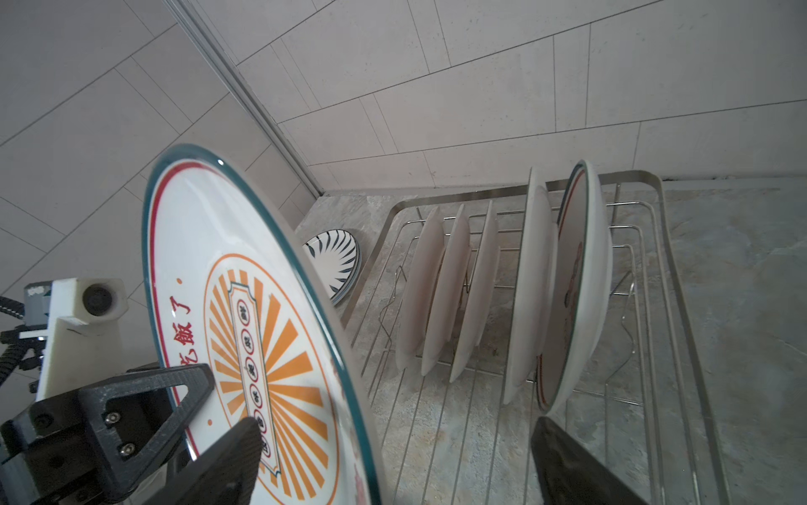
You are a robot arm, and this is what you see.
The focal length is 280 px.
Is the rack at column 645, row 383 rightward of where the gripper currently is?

Yes.

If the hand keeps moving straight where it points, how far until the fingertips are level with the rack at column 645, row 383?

13.7 centimeters.

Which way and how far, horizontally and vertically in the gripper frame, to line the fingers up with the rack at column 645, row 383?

Right by 25.4 centimeters / down by 12.6 centimeters.

